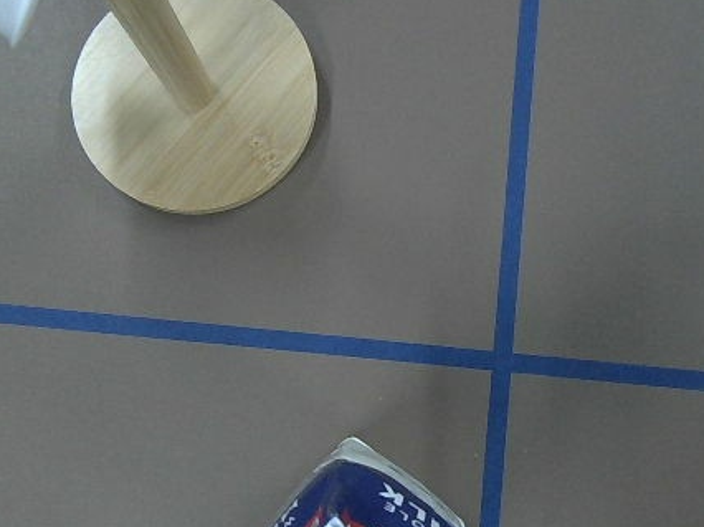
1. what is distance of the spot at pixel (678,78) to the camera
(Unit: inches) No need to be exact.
~16 inches
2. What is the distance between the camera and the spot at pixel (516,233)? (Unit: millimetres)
~401 millimetres
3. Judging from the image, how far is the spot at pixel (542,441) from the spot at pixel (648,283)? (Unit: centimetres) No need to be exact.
~10 centimetres
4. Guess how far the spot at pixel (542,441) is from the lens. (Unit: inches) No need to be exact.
~15 inches
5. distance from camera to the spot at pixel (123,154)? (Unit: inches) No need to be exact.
~16 inches
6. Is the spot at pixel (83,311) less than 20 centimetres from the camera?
No
